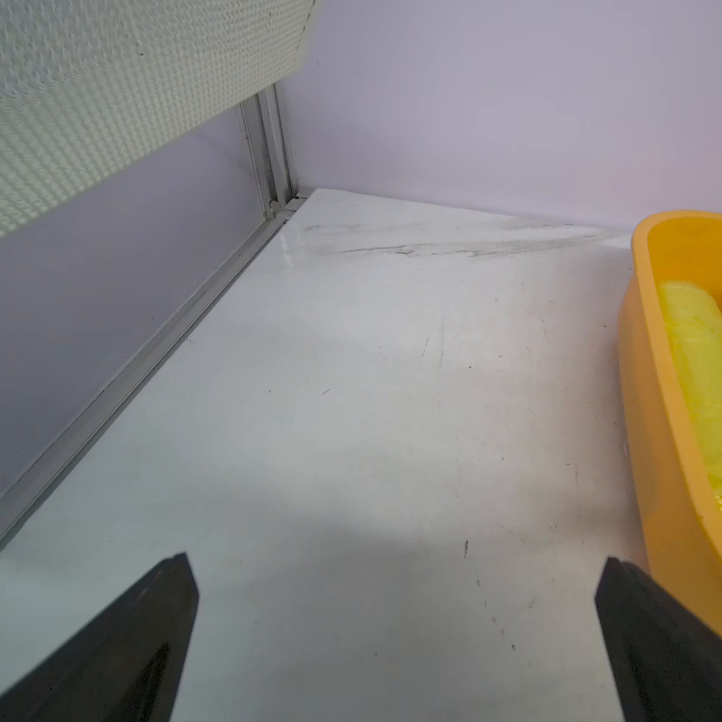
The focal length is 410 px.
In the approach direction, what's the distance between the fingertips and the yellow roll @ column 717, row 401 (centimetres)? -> about 8.4 cm
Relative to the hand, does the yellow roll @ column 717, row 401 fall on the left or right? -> right
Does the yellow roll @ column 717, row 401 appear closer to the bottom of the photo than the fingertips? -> no
